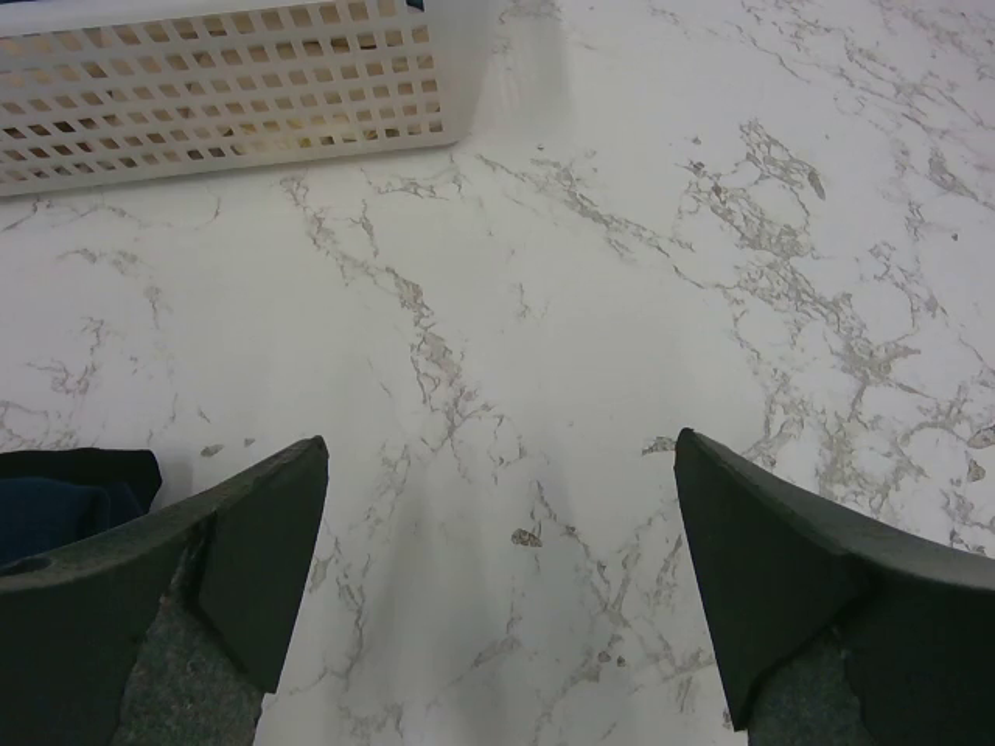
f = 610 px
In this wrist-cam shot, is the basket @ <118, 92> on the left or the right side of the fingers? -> Left.
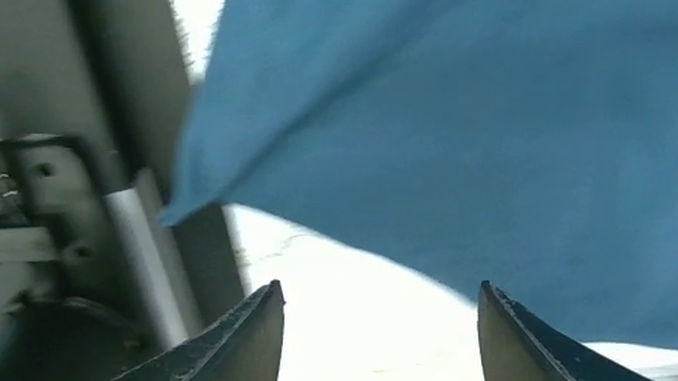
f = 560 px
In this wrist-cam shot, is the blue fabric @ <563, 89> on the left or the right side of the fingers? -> Right.
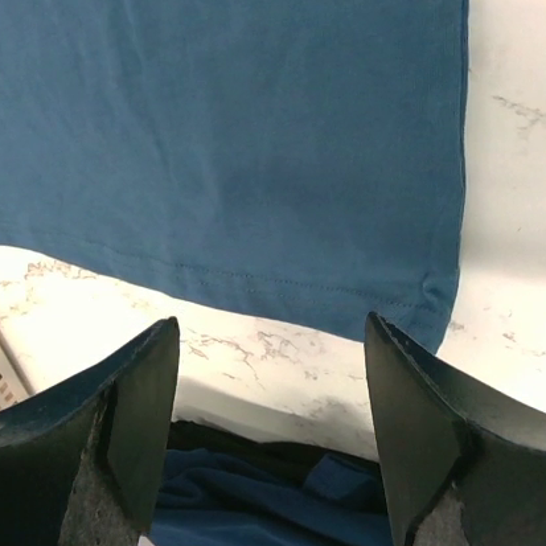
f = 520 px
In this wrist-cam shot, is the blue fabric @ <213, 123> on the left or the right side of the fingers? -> Left.
